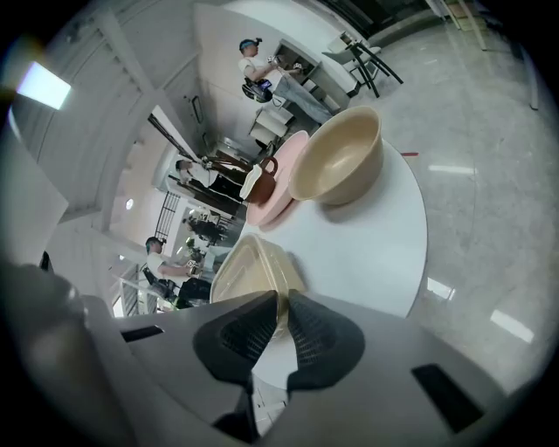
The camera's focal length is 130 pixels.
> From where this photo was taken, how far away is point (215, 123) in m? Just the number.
4.29
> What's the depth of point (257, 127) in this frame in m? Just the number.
3.12
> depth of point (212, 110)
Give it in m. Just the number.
3.41
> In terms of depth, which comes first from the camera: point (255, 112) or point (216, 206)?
point (255, 112)
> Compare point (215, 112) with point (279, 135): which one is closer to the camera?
point (279, 135)
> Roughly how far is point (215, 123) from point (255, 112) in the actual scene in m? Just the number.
2.52
